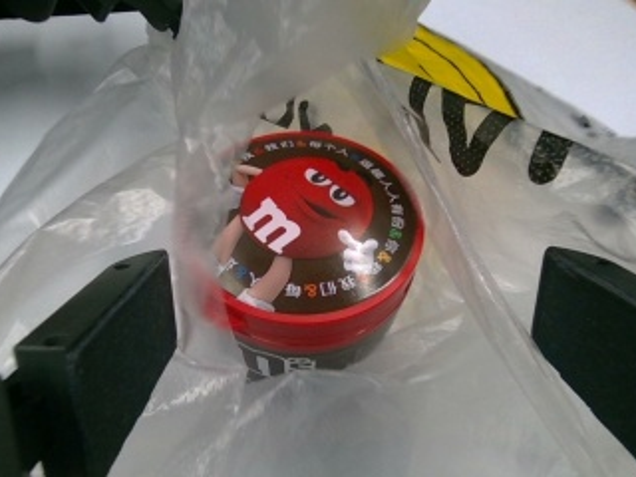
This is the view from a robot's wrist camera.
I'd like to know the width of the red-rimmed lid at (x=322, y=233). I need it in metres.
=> Roughly 0.047 m.
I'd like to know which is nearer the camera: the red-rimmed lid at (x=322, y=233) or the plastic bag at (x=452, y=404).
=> The nearer one is the red-rimmed lid.
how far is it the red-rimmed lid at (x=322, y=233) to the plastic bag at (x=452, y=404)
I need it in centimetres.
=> They're about 9.6 cm apart.
